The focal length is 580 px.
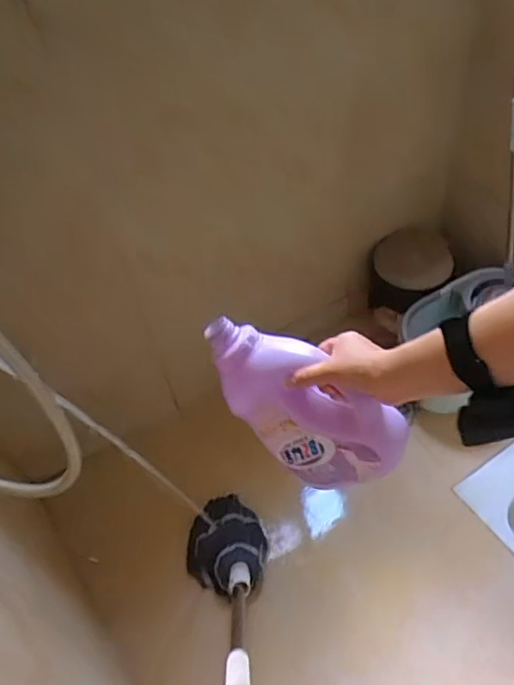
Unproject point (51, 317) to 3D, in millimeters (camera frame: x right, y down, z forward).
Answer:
(-404, -39, 1305)

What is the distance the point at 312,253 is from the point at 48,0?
2.616ft

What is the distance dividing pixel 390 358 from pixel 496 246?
1.261 meters

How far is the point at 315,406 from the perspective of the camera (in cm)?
61.2

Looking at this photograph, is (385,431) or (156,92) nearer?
(385,431)

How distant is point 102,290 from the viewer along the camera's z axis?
135.5cm

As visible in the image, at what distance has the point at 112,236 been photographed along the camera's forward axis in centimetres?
132.8

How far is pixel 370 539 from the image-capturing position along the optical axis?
1341 millimetres

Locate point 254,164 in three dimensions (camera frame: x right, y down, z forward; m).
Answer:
(0.012, -0.394, 1.405)

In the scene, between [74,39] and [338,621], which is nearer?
[74,39]

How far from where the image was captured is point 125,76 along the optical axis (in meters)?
1.165

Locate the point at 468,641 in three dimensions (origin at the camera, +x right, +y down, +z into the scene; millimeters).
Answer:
(474, 674, 1163)

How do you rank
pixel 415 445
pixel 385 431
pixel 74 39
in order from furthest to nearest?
pixel 415 445 → pixel 74 39 → pixel 385 431

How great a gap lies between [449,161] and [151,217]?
755 millimetres

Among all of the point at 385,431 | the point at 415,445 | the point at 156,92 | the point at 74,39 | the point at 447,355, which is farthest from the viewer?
the point at 415,445

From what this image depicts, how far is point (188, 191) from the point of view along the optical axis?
4.469 feet

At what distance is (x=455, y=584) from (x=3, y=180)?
1236mm

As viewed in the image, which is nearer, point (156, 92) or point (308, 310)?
point (156, 92)

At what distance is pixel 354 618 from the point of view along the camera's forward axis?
1233 mm

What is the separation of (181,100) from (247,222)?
0.315 m

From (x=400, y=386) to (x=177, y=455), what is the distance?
3.519ft

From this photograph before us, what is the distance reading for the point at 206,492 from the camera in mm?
1502

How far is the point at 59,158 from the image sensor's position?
1196mm
